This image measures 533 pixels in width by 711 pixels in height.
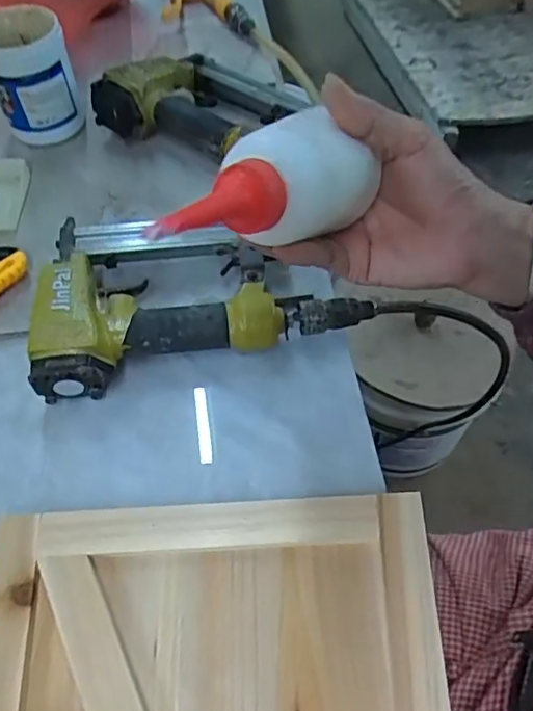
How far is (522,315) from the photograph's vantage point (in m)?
0.341

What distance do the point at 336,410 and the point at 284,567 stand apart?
0.116 m

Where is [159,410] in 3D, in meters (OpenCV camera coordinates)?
(-0.076, 0.039, 0.411)

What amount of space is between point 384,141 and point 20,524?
29.9 centimetres

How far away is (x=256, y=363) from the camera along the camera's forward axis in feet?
1.436

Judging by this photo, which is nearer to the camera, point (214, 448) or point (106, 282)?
point (214, 448)

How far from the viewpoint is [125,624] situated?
0.325 m

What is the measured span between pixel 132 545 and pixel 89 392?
0.121m

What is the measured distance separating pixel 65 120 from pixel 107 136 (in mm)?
40

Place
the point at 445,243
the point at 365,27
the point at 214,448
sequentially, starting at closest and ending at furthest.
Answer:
the point at 445,243
the point at 214,448
the point at 365,27

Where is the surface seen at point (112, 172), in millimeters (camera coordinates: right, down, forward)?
(-145, -172, 559)

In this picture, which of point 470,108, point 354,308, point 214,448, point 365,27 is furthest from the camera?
point 365,27

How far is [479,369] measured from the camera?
862mm

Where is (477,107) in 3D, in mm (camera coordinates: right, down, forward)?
(550, -644, 1562)

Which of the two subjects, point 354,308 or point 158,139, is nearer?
point 354,308

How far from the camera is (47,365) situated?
0.384 m

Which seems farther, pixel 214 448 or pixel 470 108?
pixel 470 108

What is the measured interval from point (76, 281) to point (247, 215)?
0.715ft

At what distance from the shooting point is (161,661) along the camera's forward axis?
0.312 meters

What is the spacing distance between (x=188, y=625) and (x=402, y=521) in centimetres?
14.0

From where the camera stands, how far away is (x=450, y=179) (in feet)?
0.993

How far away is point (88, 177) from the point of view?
1.816ft

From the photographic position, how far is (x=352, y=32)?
1.938m
